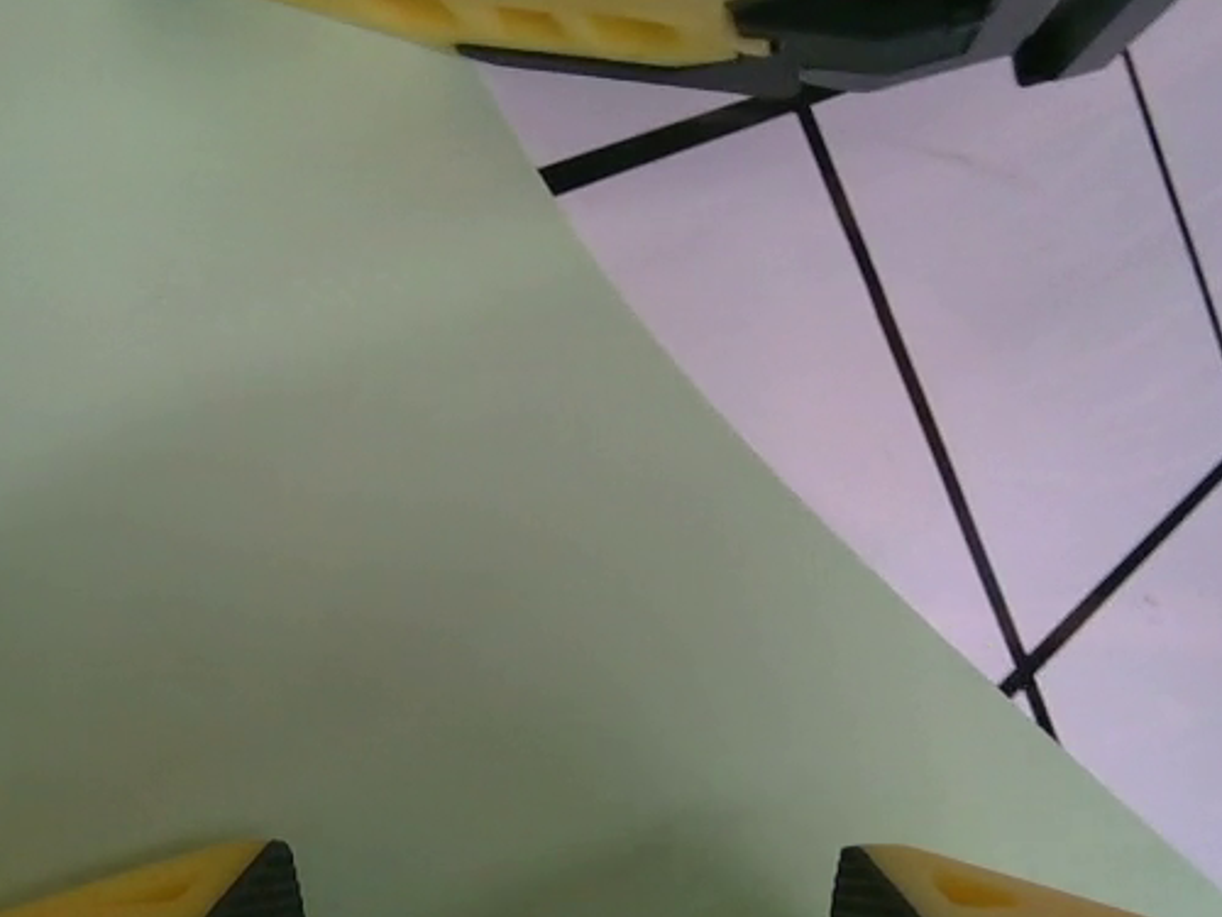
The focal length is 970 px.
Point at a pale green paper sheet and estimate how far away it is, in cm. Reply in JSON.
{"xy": [245, 480], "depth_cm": 9.9}
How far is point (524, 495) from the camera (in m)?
0.115
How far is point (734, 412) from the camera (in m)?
0.133
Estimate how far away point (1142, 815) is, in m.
0.177
